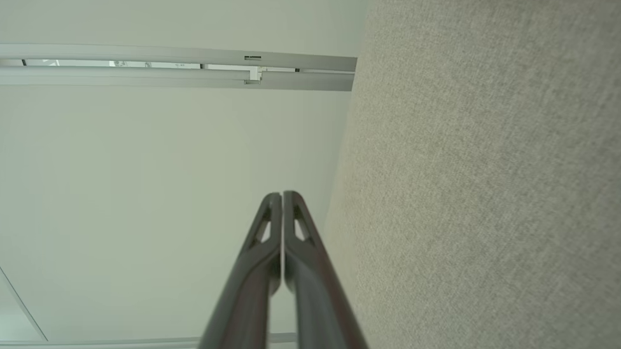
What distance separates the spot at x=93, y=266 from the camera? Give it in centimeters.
Roughly 88.6cm

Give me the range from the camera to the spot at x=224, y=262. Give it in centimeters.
Roughly 96.1cm

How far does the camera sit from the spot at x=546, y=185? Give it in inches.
Roughly 5.8in

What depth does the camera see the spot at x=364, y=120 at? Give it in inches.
Roughly 13.7in

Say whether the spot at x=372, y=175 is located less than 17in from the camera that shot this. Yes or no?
Yes

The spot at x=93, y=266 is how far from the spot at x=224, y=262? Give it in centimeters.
Roughly 40.4cm

